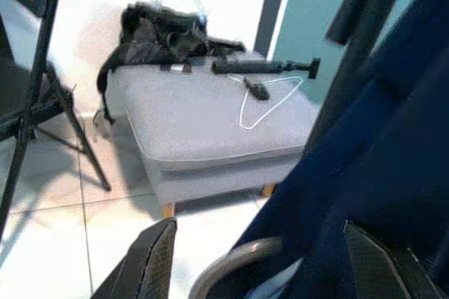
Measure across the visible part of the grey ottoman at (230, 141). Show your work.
True size ≈ 39.8 cm
Endpoints: (205, 59), (245, 189)
Apparent size = sqrt((245 - 205)^2 + (189 - 59)^2) = 136 px
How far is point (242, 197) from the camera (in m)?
1.069
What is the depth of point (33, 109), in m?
0.682
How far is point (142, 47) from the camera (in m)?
0.884
